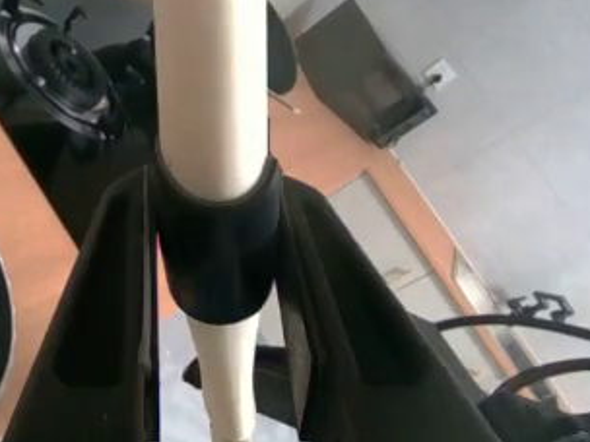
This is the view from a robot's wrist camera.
### Could you estimate how far point (x=35, y=144) is from the camera?
Around 1.9 feet.

### Tell me if the black hob at pixel (x=63, y=64) is beyond 1 foot from the camera.
Yes.

### Distance of point (x=464, y=220) from the lens?
Around 6.2 feet.

### Point (x=441, y=272): less than 14 feet from camera?
Yes.

### 2 feet — is point (x=391, y=80) closer than that to the camera?
No.

